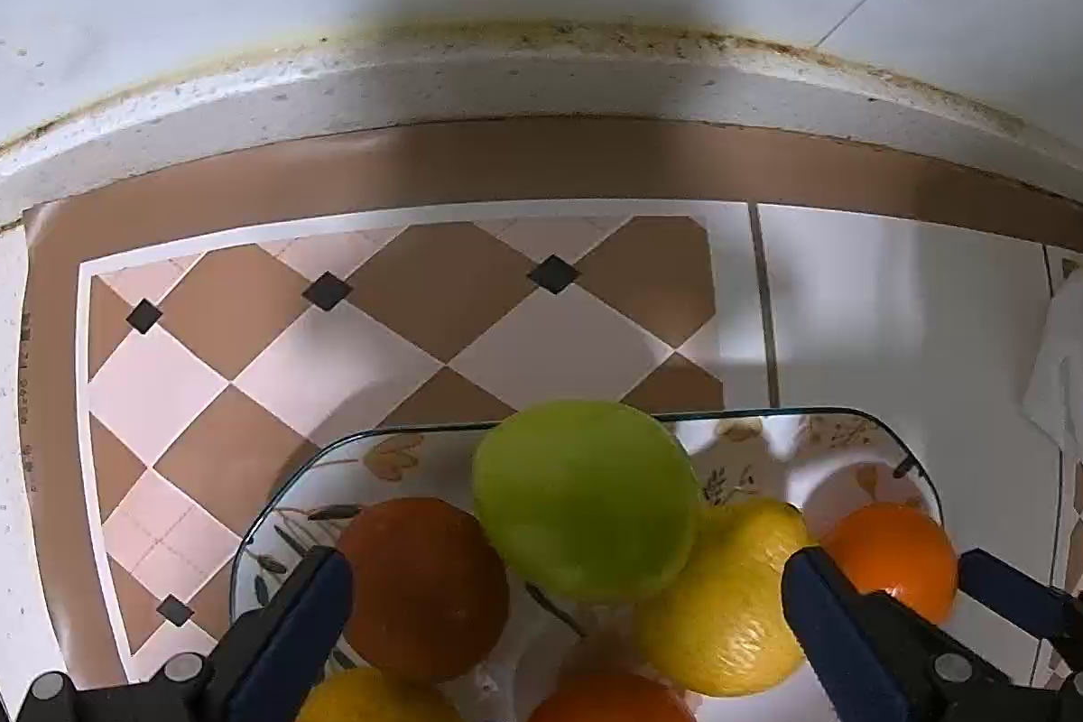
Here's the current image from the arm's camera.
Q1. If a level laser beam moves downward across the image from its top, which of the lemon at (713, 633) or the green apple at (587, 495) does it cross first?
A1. The green apple

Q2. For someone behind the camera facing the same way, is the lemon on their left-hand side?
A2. No

